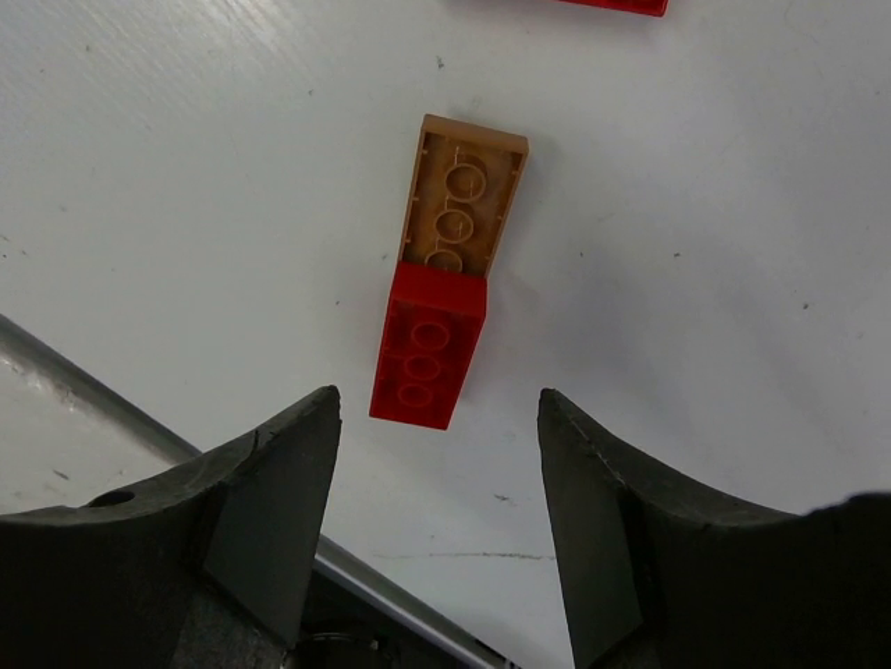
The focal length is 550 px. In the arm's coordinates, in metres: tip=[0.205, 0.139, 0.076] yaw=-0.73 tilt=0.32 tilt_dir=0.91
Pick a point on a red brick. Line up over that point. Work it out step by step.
Red brick: at (429, 363)
Where the gripper would land: (444, 327)
Offset right in the picture: about -0.006 m
Offset up in the picture: about -0.017 m
Picture right, in the arm's axes = (cos(yaw), sin(yaw)) = (cos(-0.73), sin(-0.73)) = (0.745, -0.667)
Picture up, in the arm's axes = (-sin(yaw), cos(yaw)) = (0.667, 0.745)
Move = offset right * picture right + offset up * picture up = -0.006 * (0.745, -0.667) + (-0.017) * (0.667, 0.745) = (-0.016, -0.009) m
Goal = tip + move = (0.205, 0.139) + (-0.016, -0.009) = (0.189, 0.130) m
Distance to move = sqrt((-0.016)^2 + (-0.009)^2) = 0.018 m
Lined up already (within 0.02 m)? 0.018 < 0.02, so yes
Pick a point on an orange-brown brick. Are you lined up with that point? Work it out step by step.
Orange-brown brick: at (464, 195)
Where the gripper would land: (444, 327)
Offset right in the picture: about 0.007 m
Offset up in the picture: about 0.041 m
Picture right, in the arm's axes = (cos(yaw), sin(yaw)) = (cos(-0.73), sin(-0.73)) = (0.745, -0.667)
Picture up, in the arm's axes = (-sin(yaw), cos(yaw)) = (0.667, 0.745)
Move = offset right * picture right + offset up * picture up = 0.007 * (0.745, -0.667) + 0.041 * (0.667, 0.745) = (0.033, 0.026) m
Goal = tip + move = (0.205, 0.139) + (0.033, 0.026) = (0.238, 0.165) m
Distance to move = sqrt(0.033^2 + 0.026^2) = 0.042 m
Lined up (within 0.02 m)? 0.042 >= 0.02, so no
